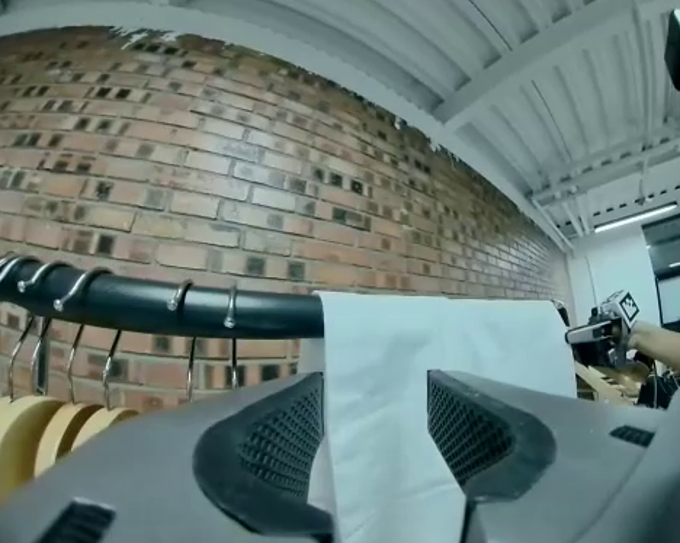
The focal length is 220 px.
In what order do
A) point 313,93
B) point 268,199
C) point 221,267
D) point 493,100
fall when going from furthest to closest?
1. point 493,100
2. point 313,93
3. point 268,199
4. point 221,267

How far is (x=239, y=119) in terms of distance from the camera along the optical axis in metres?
0.548

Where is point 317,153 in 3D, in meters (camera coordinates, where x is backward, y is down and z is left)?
(-0.649, -0.372, 0.079)

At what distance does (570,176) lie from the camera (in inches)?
57.63

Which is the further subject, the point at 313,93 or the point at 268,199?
the point at 313,93

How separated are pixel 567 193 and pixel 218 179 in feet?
8.867

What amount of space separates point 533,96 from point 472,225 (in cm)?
114.3

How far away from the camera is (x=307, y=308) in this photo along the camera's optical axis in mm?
115

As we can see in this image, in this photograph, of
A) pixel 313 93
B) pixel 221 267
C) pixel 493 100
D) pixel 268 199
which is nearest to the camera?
pixel 221 267

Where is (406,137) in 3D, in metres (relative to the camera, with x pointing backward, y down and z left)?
(-0.892, -0.628, -0.291)

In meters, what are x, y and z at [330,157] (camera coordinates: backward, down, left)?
(-0.667, -0.368, 0.038)

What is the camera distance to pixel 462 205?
3.289ft

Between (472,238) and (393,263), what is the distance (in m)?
0.591

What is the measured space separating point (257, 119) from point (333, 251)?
46.3cm

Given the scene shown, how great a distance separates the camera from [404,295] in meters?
0.695

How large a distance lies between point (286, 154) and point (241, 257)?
1.082 ft

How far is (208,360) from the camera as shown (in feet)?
1.383

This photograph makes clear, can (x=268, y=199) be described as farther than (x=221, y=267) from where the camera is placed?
Yes

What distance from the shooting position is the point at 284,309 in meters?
0.109

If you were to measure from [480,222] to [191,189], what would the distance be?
128.8 cm

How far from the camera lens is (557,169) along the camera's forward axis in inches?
57.56

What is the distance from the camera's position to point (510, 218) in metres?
1.349

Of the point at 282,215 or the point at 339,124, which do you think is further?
the point at 339,124
